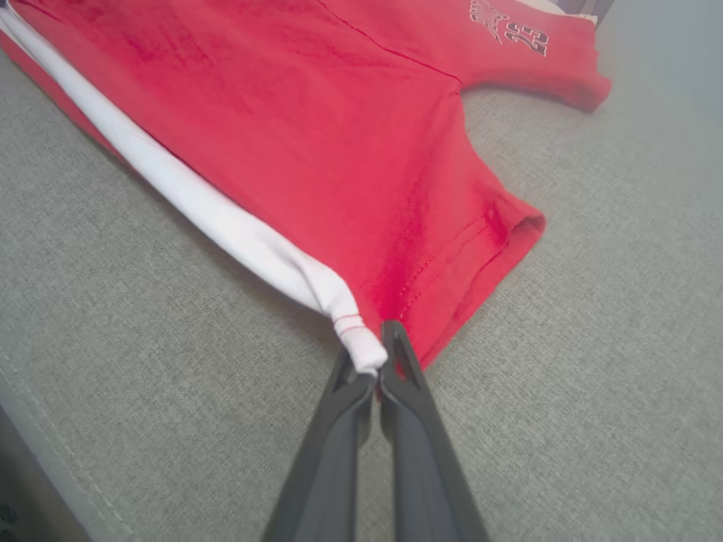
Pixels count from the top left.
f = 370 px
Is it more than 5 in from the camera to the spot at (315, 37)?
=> Yes.
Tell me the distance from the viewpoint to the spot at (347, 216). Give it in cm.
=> About 15.8 cm.
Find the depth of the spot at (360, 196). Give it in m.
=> About 0.163 m.
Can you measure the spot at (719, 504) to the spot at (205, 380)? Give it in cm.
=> About 20.0 cm.
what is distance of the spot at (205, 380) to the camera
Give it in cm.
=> About 13.8 cm.
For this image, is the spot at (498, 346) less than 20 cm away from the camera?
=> Yes.
